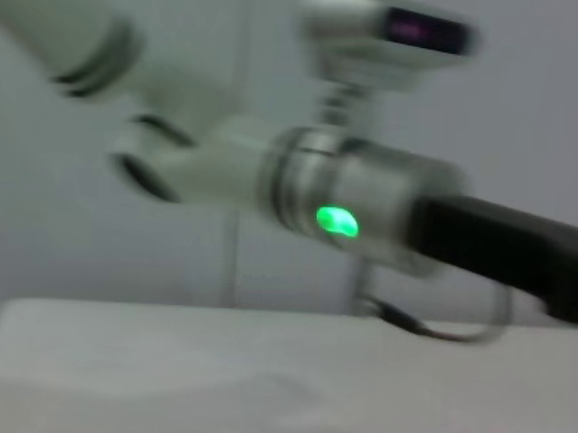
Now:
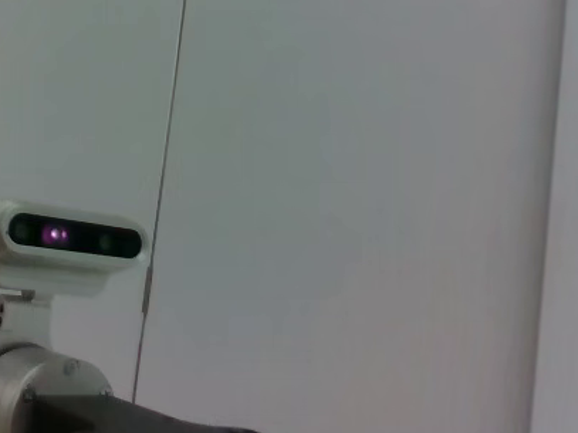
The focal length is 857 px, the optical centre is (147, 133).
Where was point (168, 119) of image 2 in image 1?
out of view
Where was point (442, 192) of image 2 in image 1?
out of view
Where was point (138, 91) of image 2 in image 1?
out of view
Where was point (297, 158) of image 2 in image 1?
out of view
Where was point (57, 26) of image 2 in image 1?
out of view
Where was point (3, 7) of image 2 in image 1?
out of view
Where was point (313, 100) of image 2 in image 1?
out of view
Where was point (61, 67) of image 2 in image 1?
out of view
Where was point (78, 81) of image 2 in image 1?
out of view
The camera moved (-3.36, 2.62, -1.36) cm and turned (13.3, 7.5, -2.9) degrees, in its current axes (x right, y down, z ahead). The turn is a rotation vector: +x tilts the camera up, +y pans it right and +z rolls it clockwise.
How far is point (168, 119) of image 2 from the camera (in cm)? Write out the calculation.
Same point in image 1: out of view, so can't triangulate
Depth by eye ≈ 82.7 cm
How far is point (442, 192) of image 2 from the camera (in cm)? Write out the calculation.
Same point in image 1: out of view, so can't triangulate
Depth by eye ≈ 83.9 cm
